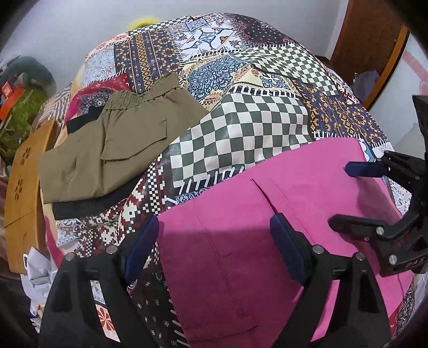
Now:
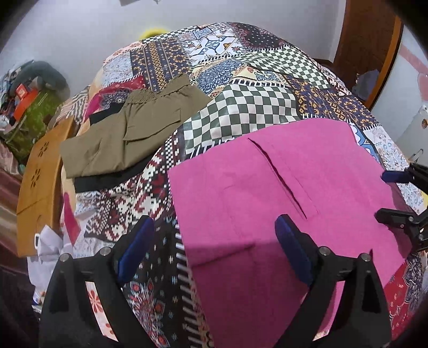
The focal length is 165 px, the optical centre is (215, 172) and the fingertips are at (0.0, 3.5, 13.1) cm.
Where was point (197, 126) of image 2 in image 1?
[187, 150]
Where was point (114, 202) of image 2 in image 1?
[96, 231]
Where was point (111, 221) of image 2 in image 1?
[96, 252]
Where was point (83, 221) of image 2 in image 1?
[66, 250]
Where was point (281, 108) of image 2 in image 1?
[292, 126]
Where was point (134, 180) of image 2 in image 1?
[115, 211]
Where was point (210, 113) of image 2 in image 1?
[204, 134]
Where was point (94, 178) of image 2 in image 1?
[73, 203]
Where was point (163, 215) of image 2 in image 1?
[151, 267]
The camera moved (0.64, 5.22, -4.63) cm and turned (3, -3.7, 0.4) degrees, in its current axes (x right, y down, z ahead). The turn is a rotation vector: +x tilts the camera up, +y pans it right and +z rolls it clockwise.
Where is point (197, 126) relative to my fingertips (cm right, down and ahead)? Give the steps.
Same point in image 1: (187, 150)
Lens distortion: small
With the camera's turn undone = (187, 150) rotated by (-3, 3.7, -0.4) degrees = (198, 159)
Parallax in y = 159 - 126 = 33 px
Pixels from centre = 159 - 172 = -13 px
Depth = (focal length * move down - pixels from centre * move ahead) / parallax = (165 * 5.22 - (-13) * (-4.63)) / 33 = (861.3 - 60.19) / 33 = 801.11 / 33 = 24.3 cm
Right of the camera: about -2.7 cm
Down from the camera: about -7.0 cm
Offset = (right, down, depth) - fingertips = (-2.7, -7.0, 24.3) - (0.0, 3.5, 13.1) = (-2.7, -10.5, 11.2) cm
Between the fingers? no
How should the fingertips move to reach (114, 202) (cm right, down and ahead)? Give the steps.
Same point in image 1: (96, 231)
Lens distortion: too large to triangulate
Estimated depth: about 25.1 cm
Right of the camera: about -18.0 cm
Down from the camera: about 5.3 cm
Offset = (right, down, depth) - fingertips = (-18.0, 5.3, 25.1) - (0.0, 3.5, 13.1) = (-18.0, 1.8, 12.0) cm
Between the fingers? no
